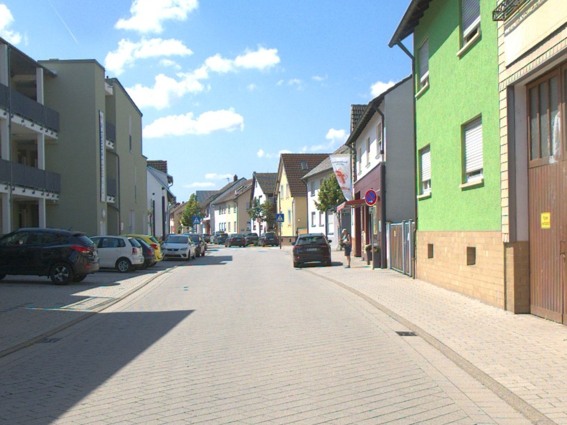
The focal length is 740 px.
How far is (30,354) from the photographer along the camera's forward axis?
10.3m

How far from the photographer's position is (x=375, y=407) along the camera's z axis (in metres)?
6.67

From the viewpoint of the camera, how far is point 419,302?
53.0ft

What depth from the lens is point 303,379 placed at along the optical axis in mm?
7961

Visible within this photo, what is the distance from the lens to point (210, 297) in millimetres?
18432

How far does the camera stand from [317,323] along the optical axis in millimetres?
13028

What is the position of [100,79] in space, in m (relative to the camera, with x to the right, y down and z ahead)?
(-9.95, -6.91, 40.32)

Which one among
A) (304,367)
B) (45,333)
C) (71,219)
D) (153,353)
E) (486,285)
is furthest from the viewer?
(71,219)

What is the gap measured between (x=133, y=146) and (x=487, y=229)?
36636 millimetres

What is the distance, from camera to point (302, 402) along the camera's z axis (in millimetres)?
7013

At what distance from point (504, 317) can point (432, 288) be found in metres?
6.47

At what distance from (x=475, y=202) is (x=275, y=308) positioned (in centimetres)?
485

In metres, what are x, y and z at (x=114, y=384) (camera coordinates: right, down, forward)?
(-1.81, 1.76, 7.85)

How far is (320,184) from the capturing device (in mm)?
70844

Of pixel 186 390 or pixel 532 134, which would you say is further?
pixel 532 134

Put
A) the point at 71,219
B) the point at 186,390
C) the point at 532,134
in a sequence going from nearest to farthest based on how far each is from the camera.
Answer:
the point at 186,390, the point at 532,134, the point at 71,219

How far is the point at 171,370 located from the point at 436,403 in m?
3.27

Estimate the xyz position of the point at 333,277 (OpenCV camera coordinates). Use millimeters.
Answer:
(1742, 2169, 25819)

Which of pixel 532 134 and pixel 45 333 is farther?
pixel 532 134

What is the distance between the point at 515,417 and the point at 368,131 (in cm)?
3045

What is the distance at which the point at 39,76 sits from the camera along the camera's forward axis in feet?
120

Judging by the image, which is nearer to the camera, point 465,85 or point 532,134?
point 532,134

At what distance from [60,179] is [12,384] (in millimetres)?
32326
